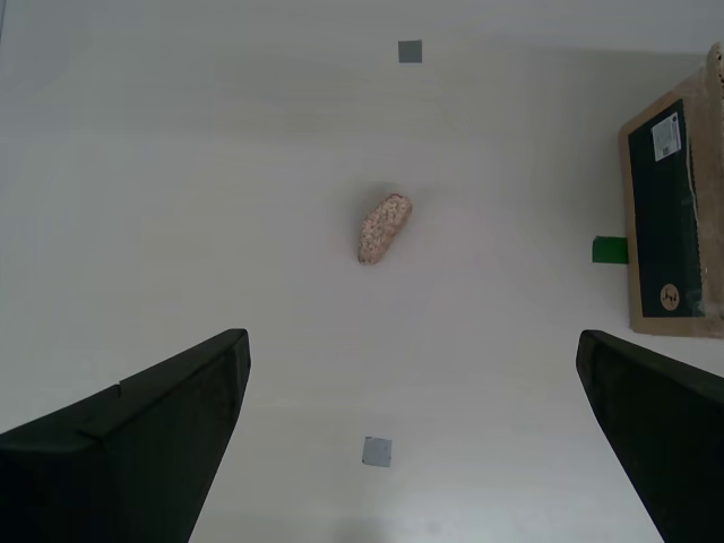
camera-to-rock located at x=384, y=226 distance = 38.3 cm
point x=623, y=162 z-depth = 41.2 cm
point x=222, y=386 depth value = 9.1 cm
